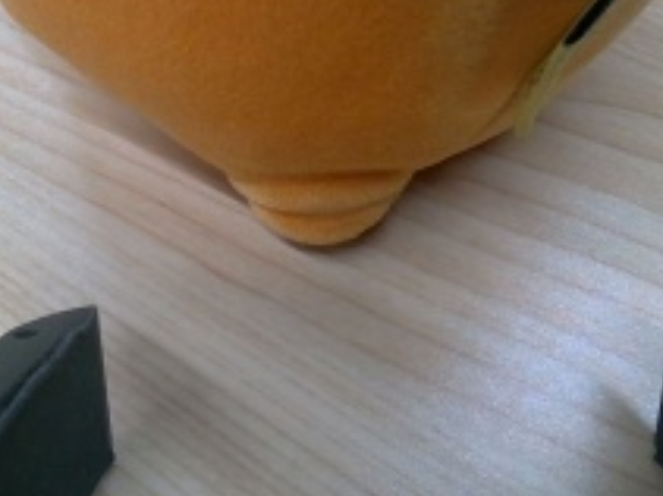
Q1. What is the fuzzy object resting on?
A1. A light wood-grain surface

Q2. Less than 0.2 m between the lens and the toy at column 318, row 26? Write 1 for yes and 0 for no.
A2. 1

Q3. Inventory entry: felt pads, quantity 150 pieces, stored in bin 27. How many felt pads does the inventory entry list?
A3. 150 pieces

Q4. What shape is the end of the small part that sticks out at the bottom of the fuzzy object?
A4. Rounded, like a stub

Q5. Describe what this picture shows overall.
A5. A soft orange plush item fills the top of the view, with a small folded nub sticking out toward the camera. It rests on a pale wood-grain surface. Dark gripper fingers show at the lower left and right edges.

